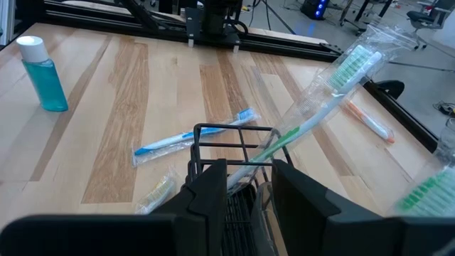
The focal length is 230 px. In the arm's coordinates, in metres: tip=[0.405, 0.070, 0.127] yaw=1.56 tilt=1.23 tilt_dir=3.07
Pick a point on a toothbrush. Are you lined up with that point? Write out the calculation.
Toothbrush: at (352, 70)
Going straight down, the gripper lands: below the picture
Error right in the picture: about 0.061 m
Error up in the picture: about 0.061 m
Picture right, in the arm's axes = (cos(yaw), sin(yaw)) = (cos(1.56), sin(1.56)) = (0.011, 1.000)
Picture up, in the arm's axes = (-sin(yaw), cos(yaw)) = (-1.000, 0.011)
Move = error right * picture right + error up * picture up = 0.061 * (0.011, 1.000) + 0.061 * (-1.000, 0.011) = (-0.060, 0.062) m
Target = tip + move = (0.405, 0.070) + (-0.060, 0.062) = (0.345, 0.132) m
Length of the move = sqrt((-0.060)^2 + 0.062^2) = 0.086 m
Lined up (within 0.02 m)? 0.086 >= 0.02, so no
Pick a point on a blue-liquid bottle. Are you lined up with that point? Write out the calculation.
Blue-liquid bottle: at (38, 64)
Going straight down, the gripper lands: below the picture
Error right in the picture: about -0.214 m
Error up in the picture: about 0.170 m
Picture right, in the arm's axes = (cos(yaw), sin(yaw)) = (cos(1.56), sin(1.56)) = (0.011, 1.000)
Picture up, in the arm's axes = (-sin(yaw), cos(yaw)) = (-1.000, 0.011)
Move = error right * picture right + error up * picture up = -0.214 * (0.011, 1.000) + 0.170 * (-1.000, 0.011) = (-0.172, -0.212) m
Target = tip + move = (0.405, 0.070) + (-0.172, -0.212) = (0.233, -0.142) m
Length of the move = sqrt((-0.172)^2 + (-0.212)^2) = 0.273 m
Lined up (within 0.02 m)? 0.273 >= 0.02, so no
